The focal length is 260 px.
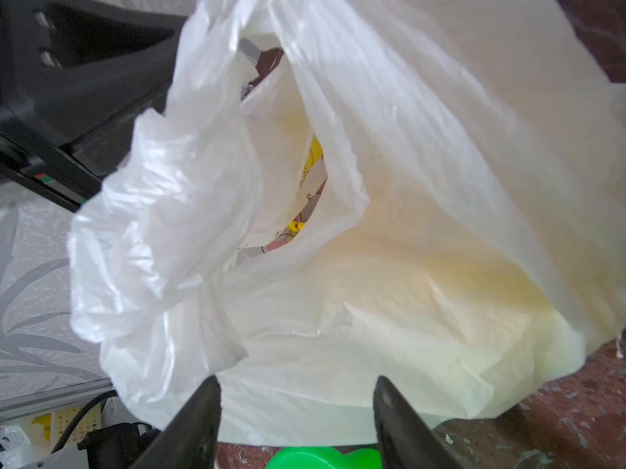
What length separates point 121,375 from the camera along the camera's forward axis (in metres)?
0.08

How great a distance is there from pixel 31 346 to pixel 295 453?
2.073 feet

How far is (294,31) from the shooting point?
2.66 inches

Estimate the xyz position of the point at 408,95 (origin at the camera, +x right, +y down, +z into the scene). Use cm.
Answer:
(2.3, -3.1, 6.5)

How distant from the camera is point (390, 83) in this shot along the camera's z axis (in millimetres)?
65

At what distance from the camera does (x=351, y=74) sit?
0.222 feet

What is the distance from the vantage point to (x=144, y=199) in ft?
0.22

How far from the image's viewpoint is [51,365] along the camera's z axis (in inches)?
20.94

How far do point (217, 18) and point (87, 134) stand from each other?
78mm

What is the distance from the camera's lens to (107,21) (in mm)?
111

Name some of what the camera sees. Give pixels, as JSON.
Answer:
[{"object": "green basket", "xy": [317, 457]}, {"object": "plastic bag", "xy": [456, 243]}]

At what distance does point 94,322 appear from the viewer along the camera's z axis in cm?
6.7

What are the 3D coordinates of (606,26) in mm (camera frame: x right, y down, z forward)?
(198, -132, 196)

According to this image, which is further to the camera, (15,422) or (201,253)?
(15,422)

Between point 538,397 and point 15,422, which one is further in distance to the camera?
point 15,422

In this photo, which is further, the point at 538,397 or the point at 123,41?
the point at 538,397

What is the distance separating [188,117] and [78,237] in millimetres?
43
